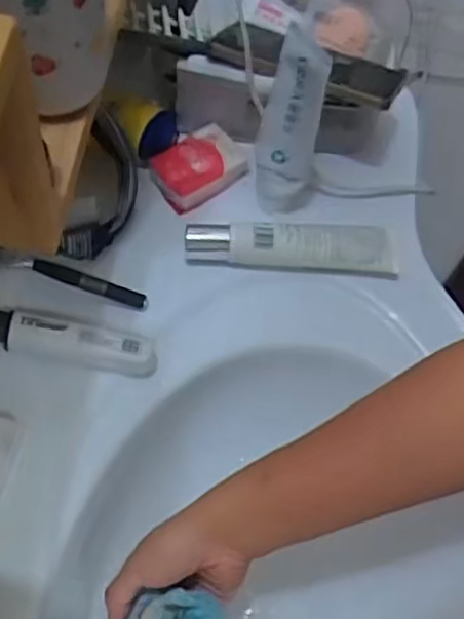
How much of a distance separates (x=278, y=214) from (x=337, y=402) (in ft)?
0.58

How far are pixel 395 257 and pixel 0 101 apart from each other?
405 mm

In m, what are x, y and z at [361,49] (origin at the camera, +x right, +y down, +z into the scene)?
(0.117, -0.236, 0.686)

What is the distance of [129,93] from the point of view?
25.72 inches

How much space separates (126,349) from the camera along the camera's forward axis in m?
0.55

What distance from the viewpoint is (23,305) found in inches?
22.36

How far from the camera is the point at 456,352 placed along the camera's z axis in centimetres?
41.8

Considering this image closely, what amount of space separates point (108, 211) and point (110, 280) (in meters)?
0.06

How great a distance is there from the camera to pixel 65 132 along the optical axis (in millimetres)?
444

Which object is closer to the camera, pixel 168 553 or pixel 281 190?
pixel 168 553

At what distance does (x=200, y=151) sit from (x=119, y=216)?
4.00 inches

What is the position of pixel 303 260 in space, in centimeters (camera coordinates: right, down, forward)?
(5.9, -4.0, 60.5)

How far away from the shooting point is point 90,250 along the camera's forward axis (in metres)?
0.59

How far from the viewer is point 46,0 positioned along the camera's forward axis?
36.2cm

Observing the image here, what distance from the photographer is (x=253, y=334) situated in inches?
23.93

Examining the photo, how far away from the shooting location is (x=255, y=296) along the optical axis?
2.014 ft

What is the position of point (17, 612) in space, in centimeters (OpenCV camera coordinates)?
(-15.2, 21.5, 47.5)

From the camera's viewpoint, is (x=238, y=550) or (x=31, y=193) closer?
(x=31, y=193)

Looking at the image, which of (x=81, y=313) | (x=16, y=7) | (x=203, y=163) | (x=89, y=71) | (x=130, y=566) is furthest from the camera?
(x=203, y=163)

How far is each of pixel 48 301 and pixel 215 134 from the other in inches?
8.56

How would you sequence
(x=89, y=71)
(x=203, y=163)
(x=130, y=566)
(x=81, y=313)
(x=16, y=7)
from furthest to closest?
(x=203, y=163), (x=81, y=313), (x=130, y=566), (x=89, y=71), (x=16, y=7)

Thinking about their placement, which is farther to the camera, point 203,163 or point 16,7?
point 203,163

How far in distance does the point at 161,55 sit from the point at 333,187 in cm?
19.0
